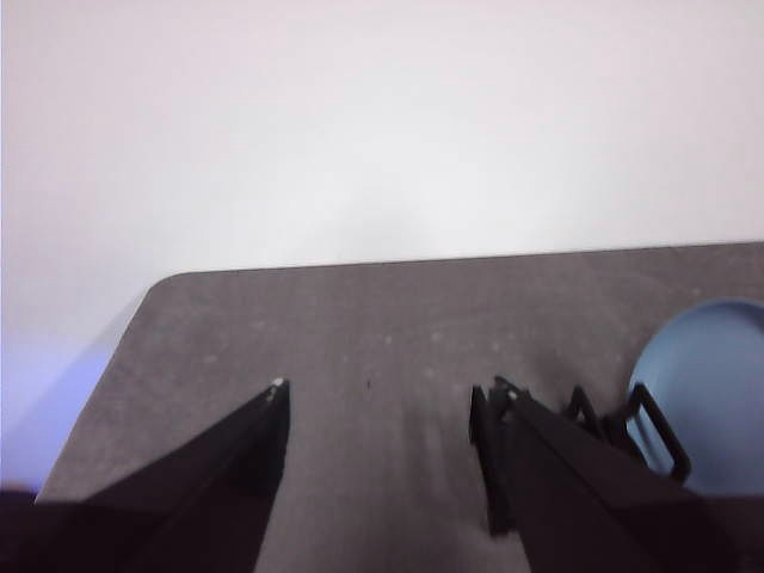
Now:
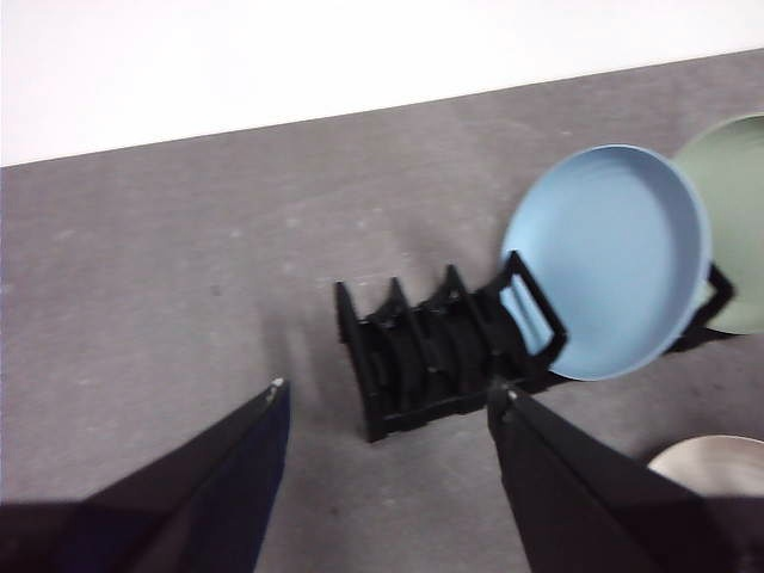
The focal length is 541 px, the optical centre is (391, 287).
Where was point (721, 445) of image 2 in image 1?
out of view
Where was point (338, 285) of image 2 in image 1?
[472, 391]
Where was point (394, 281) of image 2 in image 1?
[526, 393]
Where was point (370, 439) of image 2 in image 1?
[492, 534]
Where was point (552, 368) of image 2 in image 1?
hidden
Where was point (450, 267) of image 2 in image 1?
[577, 387]
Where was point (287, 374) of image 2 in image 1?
[421, 463]
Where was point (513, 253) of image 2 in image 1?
[639, 386]
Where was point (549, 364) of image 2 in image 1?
hidden
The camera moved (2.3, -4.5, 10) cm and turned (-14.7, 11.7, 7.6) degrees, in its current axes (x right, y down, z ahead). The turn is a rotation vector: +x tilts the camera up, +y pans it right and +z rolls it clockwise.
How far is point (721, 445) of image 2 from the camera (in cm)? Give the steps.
In image 1: out of view, so can't triangulate
Depth ≈ 45.2 cm
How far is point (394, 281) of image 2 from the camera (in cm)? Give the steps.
In image 1: (526, 393)
Lens distortion: small
Without the rotation = (526, 393) rotated by (14.7, -11.7, -7.6) degrees = (415, 241)
Shift in y = 241 - 281 = -40 px
Pixels from centre = 241 - 287 = -46 px
Depth = (focal length * move down - pixels from centre * move ahead) / shift = (541 * (-4.5) - (-46) * 10) / (-40) = (-2434.5 - (-460)) / (-40) = -1974.5 / (-40) = 49.4 cm
